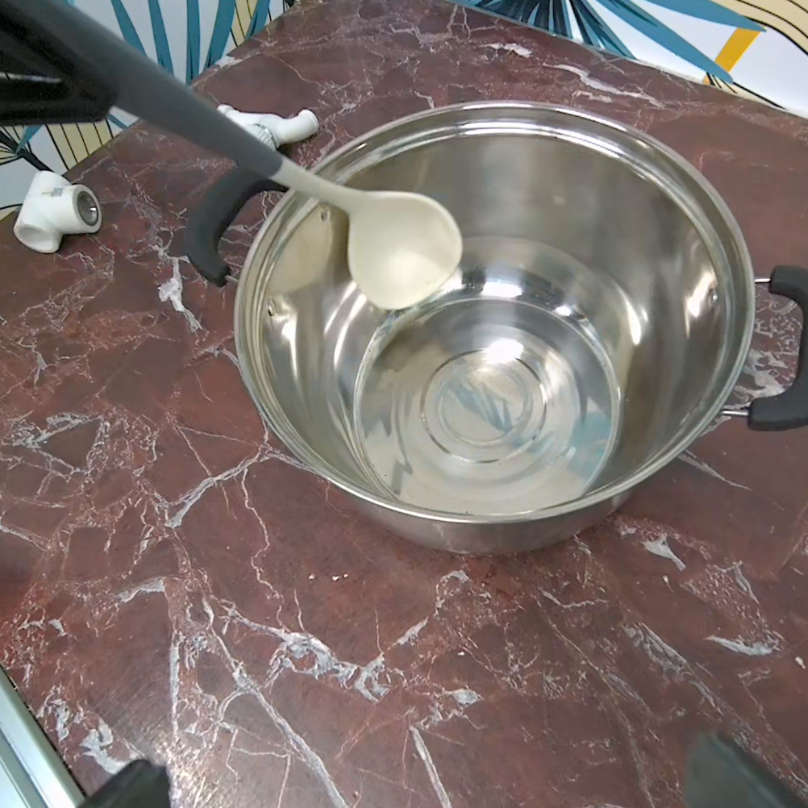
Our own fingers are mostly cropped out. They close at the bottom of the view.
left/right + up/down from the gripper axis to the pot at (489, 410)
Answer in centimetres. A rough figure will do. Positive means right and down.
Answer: [4, 6]
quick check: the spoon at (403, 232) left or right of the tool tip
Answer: left
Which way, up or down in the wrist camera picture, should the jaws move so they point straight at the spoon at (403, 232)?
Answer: up
